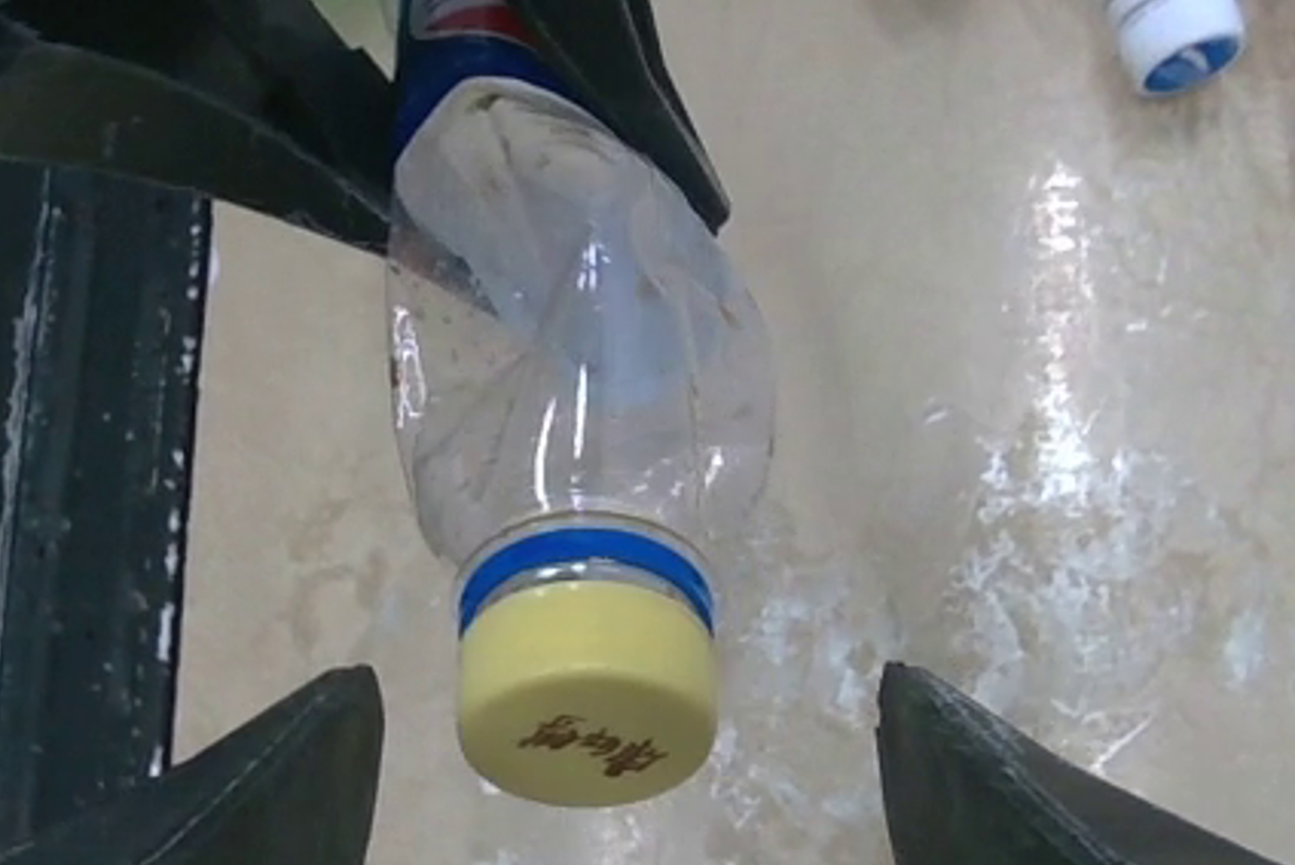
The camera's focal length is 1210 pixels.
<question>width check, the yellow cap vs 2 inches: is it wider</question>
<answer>No.</answer>
